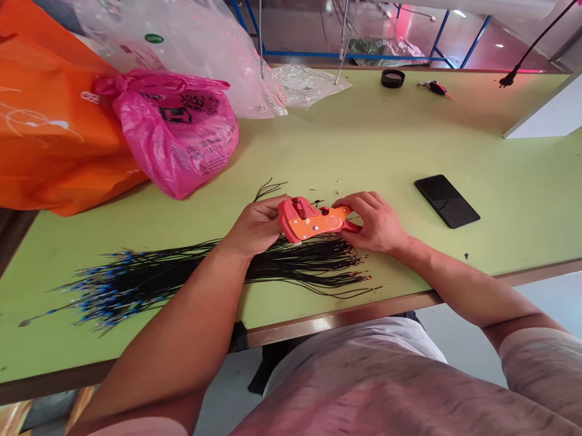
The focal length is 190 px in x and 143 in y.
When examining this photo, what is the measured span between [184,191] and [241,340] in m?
0.343

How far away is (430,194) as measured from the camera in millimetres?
345

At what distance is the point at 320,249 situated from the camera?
357 mm

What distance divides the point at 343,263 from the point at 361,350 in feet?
0.571

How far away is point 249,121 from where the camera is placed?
563mm

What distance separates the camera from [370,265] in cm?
31.7

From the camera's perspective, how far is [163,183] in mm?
433

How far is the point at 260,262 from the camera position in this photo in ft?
1.260

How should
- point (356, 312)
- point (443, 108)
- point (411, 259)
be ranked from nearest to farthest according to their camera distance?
point (411, 259) → point (356, 312) → point (443, 108)

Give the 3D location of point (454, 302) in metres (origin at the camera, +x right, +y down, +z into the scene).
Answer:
(0.230, 0.170, 0.223)

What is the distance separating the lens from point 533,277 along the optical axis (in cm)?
22.6

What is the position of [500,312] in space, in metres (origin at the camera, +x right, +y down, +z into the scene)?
(0.271, 0.174, 0.180)

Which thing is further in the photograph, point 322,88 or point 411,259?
point 322,88

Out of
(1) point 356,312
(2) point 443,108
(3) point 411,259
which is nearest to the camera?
(3) point 411,259

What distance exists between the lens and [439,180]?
1.155 ft

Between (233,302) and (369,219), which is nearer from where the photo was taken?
(369,219)

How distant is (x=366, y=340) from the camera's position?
32.6 centimetres

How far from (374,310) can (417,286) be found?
3.58 inches

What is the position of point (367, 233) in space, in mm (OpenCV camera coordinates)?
(105, 30, 263)

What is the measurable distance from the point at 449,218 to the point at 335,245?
9.78 inches

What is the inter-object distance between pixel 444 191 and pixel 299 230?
34.3 cm

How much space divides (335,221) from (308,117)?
451 mm

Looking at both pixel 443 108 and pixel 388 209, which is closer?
pixel 388 209
